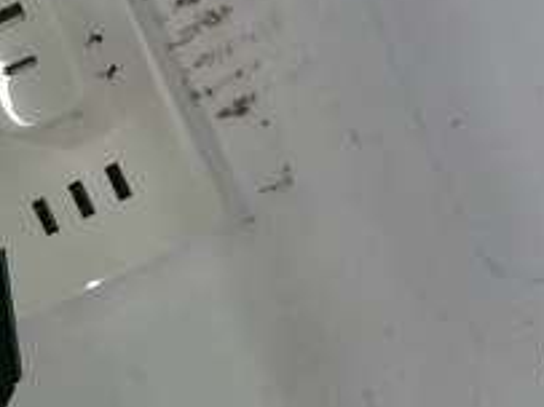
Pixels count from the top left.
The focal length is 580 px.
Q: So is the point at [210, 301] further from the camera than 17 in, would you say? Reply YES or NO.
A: NO
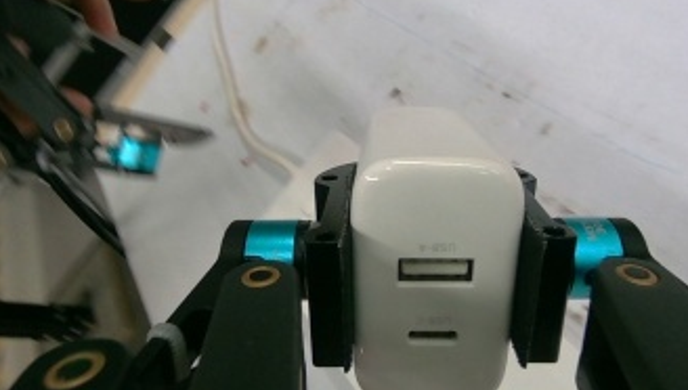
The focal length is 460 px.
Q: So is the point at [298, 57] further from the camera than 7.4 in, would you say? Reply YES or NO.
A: YES
